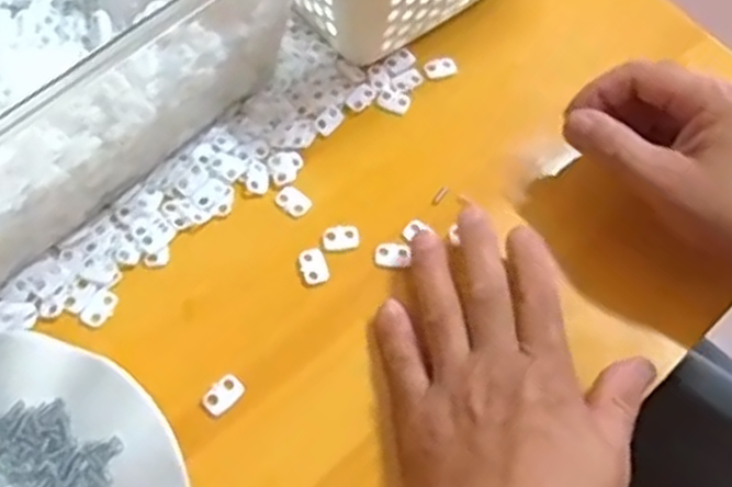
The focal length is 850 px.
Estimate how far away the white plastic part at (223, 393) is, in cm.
40.8
